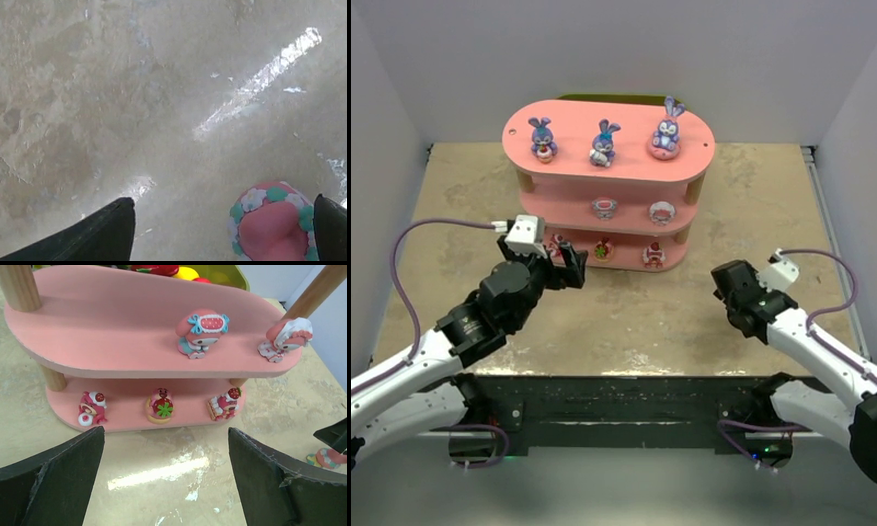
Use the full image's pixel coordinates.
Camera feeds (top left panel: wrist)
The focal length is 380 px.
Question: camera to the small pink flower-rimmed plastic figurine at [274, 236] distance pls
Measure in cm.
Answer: Roughly 13.9cm.

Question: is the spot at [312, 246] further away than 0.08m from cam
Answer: yes

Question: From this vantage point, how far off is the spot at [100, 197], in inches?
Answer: 9.0in.

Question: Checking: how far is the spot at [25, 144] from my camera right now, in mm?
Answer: It's 242mm away.

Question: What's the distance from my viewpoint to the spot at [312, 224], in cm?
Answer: Roughly 14.2cm.

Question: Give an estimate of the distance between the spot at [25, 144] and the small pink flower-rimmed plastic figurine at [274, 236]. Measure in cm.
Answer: Roughly 16.8cm.

